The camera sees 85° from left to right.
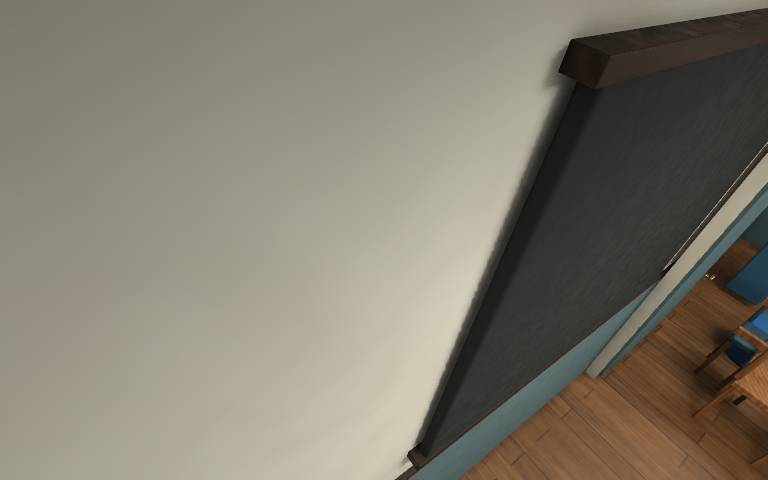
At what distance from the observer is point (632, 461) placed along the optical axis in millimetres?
2666

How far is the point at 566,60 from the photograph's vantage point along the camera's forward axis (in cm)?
51.4

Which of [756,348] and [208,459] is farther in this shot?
[756,348]

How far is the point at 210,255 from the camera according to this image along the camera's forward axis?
373 millimetres

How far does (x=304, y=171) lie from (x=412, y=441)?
113.1cm

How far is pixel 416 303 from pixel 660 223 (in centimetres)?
98.0

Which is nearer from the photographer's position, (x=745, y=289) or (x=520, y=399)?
(x=520, y=399)

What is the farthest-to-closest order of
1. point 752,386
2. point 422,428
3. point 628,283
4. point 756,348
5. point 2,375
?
point 756,348, point 752,386, point 628,283, point 422,428, point 2,375

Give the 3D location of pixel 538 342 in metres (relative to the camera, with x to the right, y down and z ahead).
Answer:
(0.458, 0.304, 1.255)

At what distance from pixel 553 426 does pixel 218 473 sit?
268.0 cm

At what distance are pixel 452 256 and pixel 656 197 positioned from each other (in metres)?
0.682

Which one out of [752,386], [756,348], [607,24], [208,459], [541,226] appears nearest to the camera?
[607,24]

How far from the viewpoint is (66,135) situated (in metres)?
0.252

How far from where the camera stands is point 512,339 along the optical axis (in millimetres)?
1033

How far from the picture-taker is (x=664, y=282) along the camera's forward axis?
243.2 cm

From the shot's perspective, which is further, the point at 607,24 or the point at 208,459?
the point at 208,459

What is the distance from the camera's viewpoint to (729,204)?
80.85 inches

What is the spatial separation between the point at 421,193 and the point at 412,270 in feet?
0.477

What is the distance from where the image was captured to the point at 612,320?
7.531 ft

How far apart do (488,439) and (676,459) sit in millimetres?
1471

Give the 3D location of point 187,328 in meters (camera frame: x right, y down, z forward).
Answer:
(-0.191, 0.086, 0.411)

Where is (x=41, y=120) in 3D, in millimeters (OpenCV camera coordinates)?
(-194, -68, 240)

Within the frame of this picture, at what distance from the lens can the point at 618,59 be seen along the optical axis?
0.486 m
